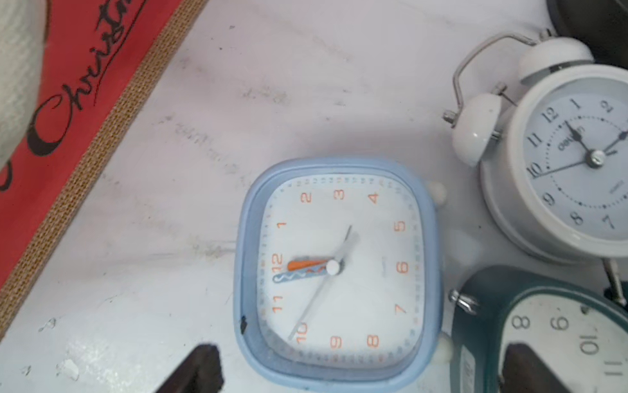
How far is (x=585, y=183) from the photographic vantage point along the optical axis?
6.77 inches

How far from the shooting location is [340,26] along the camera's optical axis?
239 millimetres

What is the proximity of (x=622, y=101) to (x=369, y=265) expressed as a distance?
12.8 cm

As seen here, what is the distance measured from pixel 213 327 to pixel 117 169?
0.098 metres

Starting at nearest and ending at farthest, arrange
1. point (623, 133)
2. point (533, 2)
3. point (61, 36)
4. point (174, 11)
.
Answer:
point (623, 133) → point (61, 36) → point (533, 2) → point (174, 11)

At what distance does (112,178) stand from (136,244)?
0.125 ft

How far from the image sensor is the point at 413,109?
229mm

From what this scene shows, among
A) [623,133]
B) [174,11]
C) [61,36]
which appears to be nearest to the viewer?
[623,133]

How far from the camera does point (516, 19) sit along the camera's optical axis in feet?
0.725

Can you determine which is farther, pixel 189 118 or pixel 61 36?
pixel 189 118

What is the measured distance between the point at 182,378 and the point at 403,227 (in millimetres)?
120

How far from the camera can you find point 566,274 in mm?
211

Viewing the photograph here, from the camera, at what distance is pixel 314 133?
23.8 centimetres

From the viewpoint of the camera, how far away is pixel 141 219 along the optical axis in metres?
0.253

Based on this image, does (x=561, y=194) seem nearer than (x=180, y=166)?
Yes

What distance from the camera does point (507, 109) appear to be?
19.6cm

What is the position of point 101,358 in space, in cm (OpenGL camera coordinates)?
(-10.8, -7.5, -25.1)

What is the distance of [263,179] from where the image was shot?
0.203 meters

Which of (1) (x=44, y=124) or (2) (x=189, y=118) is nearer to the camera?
(1) (x=44, y=124)

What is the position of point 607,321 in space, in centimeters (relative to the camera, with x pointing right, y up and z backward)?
(11.8, -4.6, -17.0)

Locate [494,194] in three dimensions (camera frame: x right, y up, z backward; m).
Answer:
(0.086, 0.002, -0.198)

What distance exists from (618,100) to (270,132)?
0.171m

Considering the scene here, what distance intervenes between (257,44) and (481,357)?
0.616 ft
